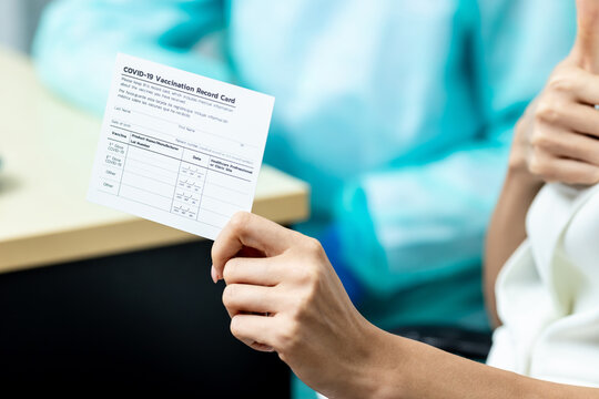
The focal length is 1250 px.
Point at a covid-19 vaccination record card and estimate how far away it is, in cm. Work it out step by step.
Pixel: (179, 147)
Endpoints: (103, 121), (256, 172)
Span in pixels = sqrt((256 - 103)**2 + (172 - 121)**2) = 161 px
Real span ~ 9.8 cm
Distance from the camera = focal length * real span / span in pixels = 1250 * 9.8 / 161 = 76.1 cm
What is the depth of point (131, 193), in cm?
77.2
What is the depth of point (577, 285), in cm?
90.2
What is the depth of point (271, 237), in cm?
73.4
